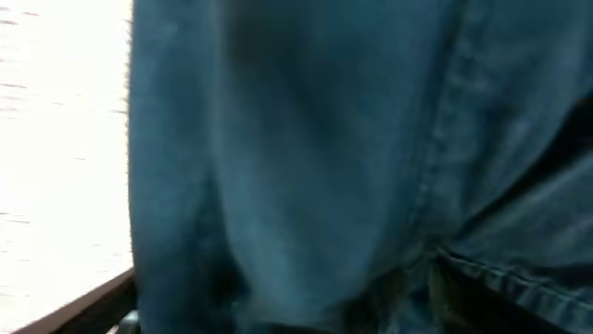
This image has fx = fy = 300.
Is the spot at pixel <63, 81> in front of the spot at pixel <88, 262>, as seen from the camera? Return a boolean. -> True
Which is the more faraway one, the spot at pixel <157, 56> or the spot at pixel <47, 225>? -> The spot at pixel <47, 225>
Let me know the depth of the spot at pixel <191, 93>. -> 70 mm
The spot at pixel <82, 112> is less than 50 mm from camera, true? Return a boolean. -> False
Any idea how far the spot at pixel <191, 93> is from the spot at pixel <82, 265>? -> 71 mm
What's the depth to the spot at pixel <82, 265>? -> 95 mm
